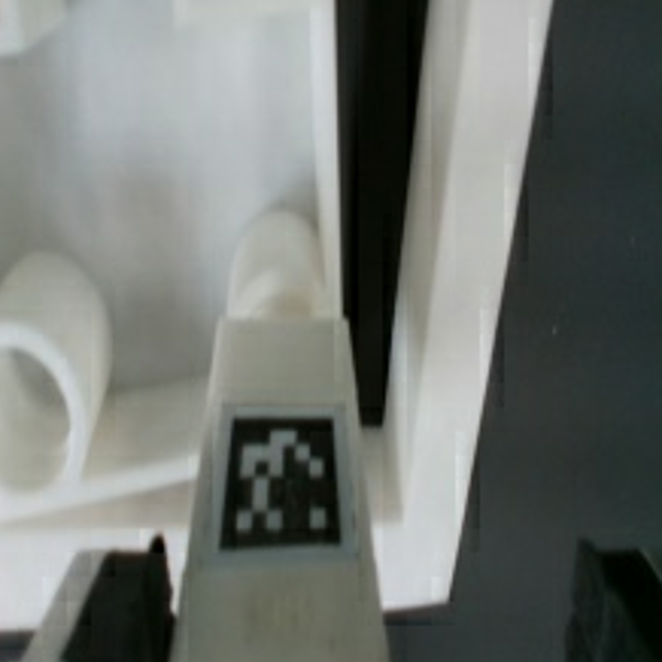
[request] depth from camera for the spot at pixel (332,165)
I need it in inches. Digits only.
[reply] 5.1
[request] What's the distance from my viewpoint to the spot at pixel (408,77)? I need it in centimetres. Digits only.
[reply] 14.4
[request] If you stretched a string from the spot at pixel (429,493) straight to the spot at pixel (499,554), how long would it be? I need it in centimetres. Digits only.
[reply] 6.8
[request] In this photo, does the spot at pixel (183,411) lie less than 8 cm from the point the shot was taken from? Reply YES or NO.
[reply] NO
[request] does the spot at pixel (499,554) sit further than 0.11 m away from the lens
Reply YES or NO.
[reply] YES
